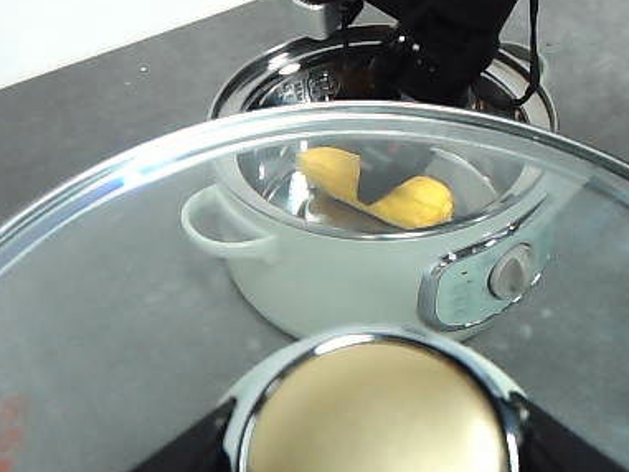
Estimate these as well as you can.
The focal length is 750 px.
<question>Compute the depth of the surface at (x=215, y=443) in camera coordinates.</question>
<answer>about 11.0 cm</answer>
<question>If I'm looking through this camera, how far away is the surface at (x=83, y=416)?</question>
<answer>about 18.8 cm</answer>
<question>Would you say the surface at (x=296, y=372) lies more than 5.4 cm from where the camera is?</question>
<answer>yes</answer>
